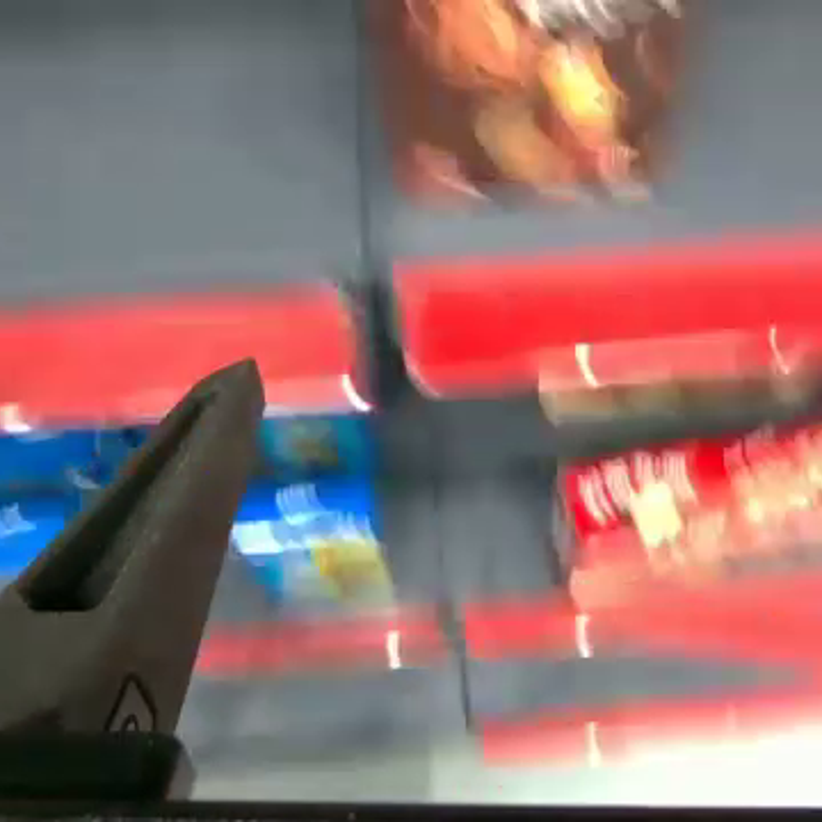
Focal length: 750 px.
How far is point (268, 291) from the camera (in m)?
0.25
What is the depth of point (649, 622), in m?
0.60
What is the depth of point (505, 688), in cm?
70.8
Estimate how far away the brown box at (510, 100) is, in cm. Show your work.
Actual span ≈ 8.9 cm
Edge pixels: (384, 100), (670, 100)
Apparent span = 670 − 384 = 286 px
Distance from the camera = focal length × actual span / apparent span = 750 × 8.9 / 286 = 23.3 cm
